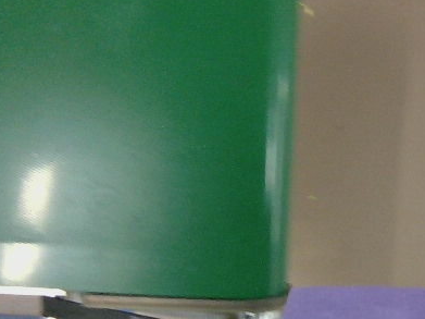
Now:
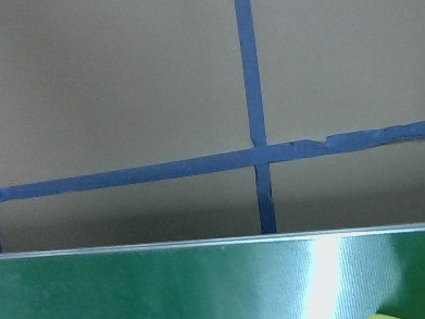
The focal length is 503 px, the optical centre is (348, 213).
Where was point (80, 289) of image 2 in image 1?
out of view
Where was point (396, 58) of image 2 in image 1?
out of view
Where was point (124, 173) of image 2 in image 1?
out of view
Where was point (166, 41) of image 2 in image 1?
out of view
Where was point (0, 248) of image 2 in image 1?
out of view
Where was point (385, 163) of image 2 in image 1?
out of view
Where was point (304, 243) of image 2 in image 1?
out of view
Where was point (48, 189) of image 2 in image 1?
out of view
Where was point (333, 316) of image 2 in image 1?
out of view
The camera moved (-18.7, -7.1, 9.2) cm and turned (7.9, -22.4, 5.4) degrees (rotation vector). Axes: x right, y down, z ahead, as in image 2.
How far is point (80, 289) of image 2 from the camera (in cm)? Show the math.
In image 1: out of view, so can't triangulate
Depth ≈ 24.7 cm
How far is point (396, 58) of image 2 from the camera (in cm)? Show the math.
In image 1: out of view, so can't triangulate
Depth ≈ 24.2 cm
